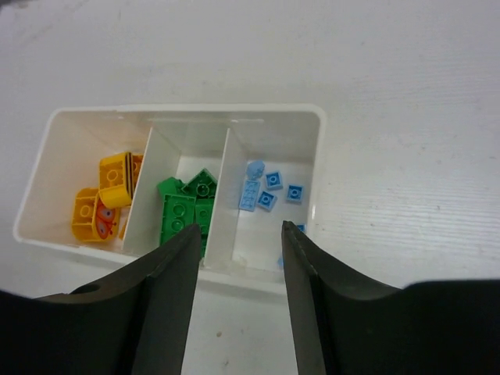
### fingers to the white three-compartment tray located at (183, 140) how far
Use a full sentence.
The gap from the gripper tips to the white three-compartment tray located at (183, 140) is around 20.9 cm.

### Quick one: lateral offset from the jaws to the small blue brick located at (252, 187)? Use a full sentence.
To be in line with the small blue brick located at (252, 187), the fingertips should slide 0.7 cm to the right.

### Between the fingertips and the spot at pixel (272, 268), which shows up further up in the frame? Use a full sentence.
In the frame, the fingertips appear further up.

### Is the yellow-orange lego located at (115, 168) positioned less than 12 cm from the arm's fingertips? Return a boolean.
false

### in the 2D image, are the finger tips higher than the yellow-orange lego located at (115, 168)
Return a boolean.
False.

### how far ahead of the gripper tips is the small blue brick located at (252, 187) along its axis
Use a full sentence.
Measured along the approach axis, the fingertips are short of the small blue brick located at (252, 187) by 13.1 cm.

